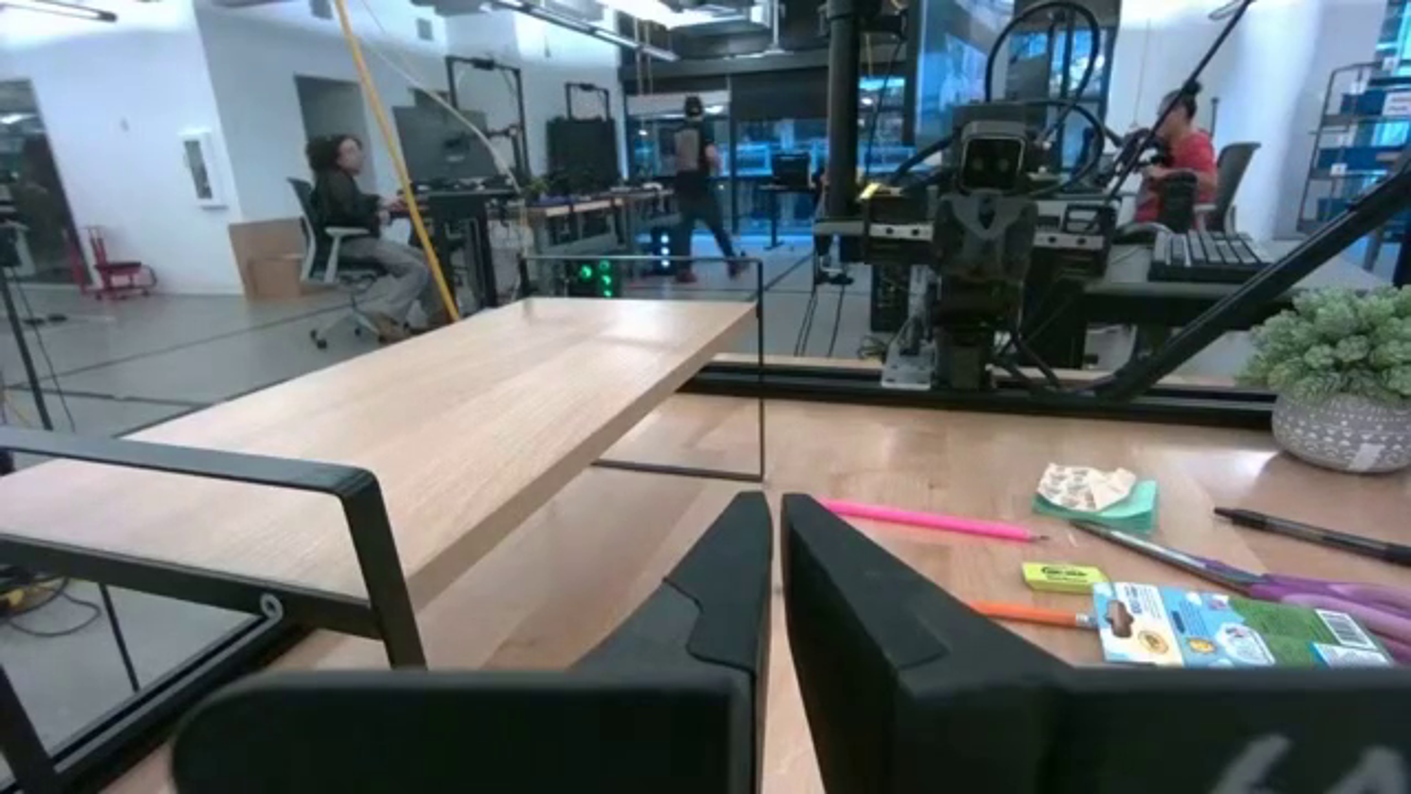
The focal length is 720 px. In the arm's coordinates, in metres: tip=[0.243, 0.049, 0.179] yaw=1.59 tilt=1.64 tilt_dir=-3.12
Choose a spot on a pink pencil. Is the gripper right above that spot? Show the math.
Pink pencil: pixel (973, 530)
Going straight down, the gripper lands: below the picture
Offset right in the picture ~ 0.162 m
Offset up in the picture ~ 0.347 m
Picture right, in the arm's axes = (cos(yaw), sin(yaw)) = (cos(1.59), sin(1.59)) = (-0.019, 1.000)
Picture up, in the arm's axes = (-sin(yaw), cos(yaw)) = (-1.000, -0.019)
Move = offset right * picture right + offset up * picture up = 0.162 * (-0.019, 1.000) + 0.347 * (-1.000, -0.019) = (-0.350, 0.155) m
Goal = tip + move = (0.243, 0.049) + (-0.350, 0.155) = (-0.107, 0.204) m
Distance to move = sqrt((-0.350)**2 + 0.155**2) = 0.383 m
Lined up (within 0.02 m)? 0.383 >= 0.02, so no
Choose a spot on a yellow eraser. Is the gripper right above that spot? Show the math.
Yellow eraser: pixel (1054, 576)
Going straight down, the gripper lands: below the picture
Offset right in the picture ~ 0.188 m
Offset up in the picture ~ 0.281 m
Picture right, in the arm's axes = (cos(yaw), sin(yaw)) = (cos(1.59), sin(1.59)) = (-0.019, 1.000)
Picture up, in the arm's axes = (-sin(yaw), cos(yaw)) = (-1.000, -0.019)
Move = offset right * picture right + offset up * picture up = 0.188 * (-0.019, 1.000) + 0.281 * (-1.000, -0.019) = (-0.285, 0.183) m
Goal = tip + move = (0.243, 0.049) + (-0.285, 0.183) = (-0.042, 0.232) m
Distance to move = sqrt((-0.285)**2 + 0.183**2) = 0.339 m
Lined up (within 0.02 m)? 0.339 >= 0.02, so no
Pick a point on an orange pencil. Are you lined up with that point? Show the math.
Orange pencil: pixel (1074, 618)
Going straight down, the gripper lands: below the picture
Offset right in the picture ~ 0.182 m
Offset up in the picture ~ 0.243 m
Picture right, in the arm's axes = (cos(yaw), sin(yaw)) = (cos(1.59), sin(1.59)) = (-0.019, 1.000)
Picture up, in the arm's axes = (-sin(yaw), cos(yaw)) = (-1.000, -0.019)
Move = offset right * picture right + offset up * picture up = 0.182 * (-0.019, 1.000) + 0.243 * (-1.000, -0.019) = (-0.246, 0.177) m
Goal = tip + move = (0.243, 0.049) + (-0.246, 0.177) = (-0.003, 0.226) m
Distance to move = sqrt((-0.246)**2 + 0.177**2) = 0.303 m
Lined up (within 0.02 m)? 0.303 >= 0.02, so no
